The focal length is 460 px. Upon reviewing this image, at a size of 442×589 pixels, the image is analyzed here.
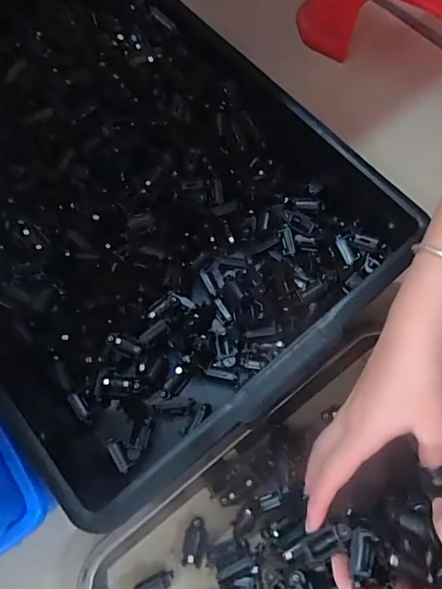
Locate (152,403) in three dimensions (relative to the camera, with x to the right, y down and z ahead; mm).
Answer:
(-58, 97, 421)

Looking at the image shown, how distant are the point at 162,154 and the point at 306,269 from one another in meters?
0.18

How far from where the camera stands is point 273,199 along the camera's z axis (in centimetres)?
47.5

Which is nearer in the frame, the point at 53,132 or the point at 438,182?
the point at 53,132

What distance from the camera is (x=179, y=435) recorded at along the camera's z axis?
0.41 m

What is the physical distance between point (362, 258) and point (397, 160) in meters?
0.23

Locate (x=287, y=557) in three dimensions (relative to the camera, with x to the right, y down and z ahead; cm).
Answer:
(5.2, 20.3, 34.9)

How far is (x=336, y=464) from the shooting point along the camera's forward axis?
11.62 inches

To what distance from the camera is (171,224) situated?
1.545 feet

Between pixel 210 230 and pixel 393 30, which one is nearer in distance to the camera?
pixel 210 230

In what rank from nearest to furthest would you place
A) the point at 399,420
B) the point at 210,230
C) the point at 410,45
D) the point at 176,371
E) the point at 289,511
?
1. the point at 399,420
2. the point at 289,511
3. the point at 176,371
4. the point at 210,230
5. the point at 410,45

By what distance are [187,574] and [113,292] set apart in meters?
0.25

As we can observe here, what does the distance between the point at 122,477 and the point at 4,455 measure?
0.09 metres

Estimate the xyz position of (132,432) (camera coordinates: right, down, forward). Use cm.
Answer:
(-7.4, 11.9, 41.1)

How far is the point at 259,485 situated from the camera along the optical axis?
0.39 meters

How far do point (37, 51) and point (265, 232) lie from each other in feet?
0.91

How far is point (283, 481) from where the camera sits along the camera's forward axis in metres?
0.39

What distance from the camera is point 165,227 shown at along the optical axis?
470mm

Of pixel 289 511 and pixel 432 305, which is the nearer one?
pixel 432 305

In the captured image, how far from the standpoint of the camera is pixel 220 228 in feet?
1.57

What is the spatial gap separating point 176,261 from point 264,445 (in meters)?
0.19

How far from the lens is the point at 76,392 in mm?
427

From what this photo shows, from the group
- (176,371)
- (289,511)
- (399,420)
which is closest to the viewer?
(399,420)
